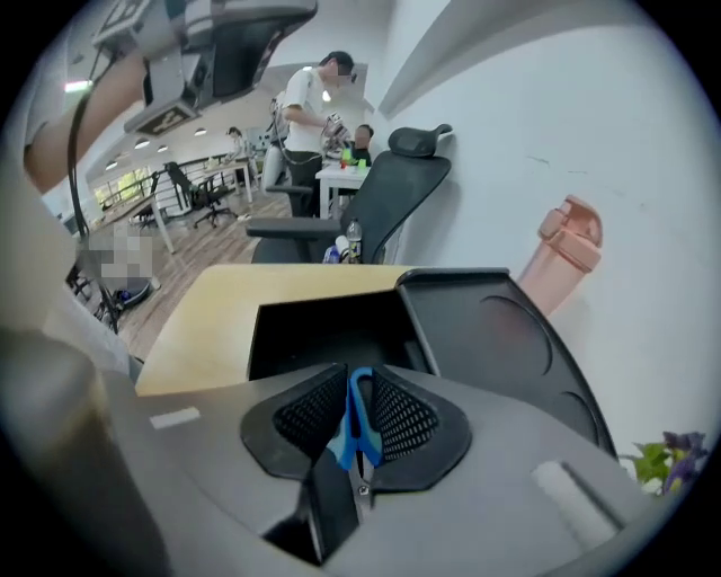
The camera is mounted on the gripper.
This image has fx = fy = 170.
real distance pixel (473, 204) to pixel (427, 195): 0.152 metres
real distance pixel (468, 167) to pixel (304, 273): 0.620 metres
real distance pixel (496, 286) to pixel (283, 186): 0.940 metres
nearest to cam (pixel (427, 195)|pixel (496, 286)): pixel (496, 286)
estimated depth of pixel (283, 186): 0.745 metres
farther object (pixel (451, 225) | pixel (468, 167)): pixel (451, 225)
more remote of pixel (304, 273) and pixel (473, 204): pixel (473, 204)
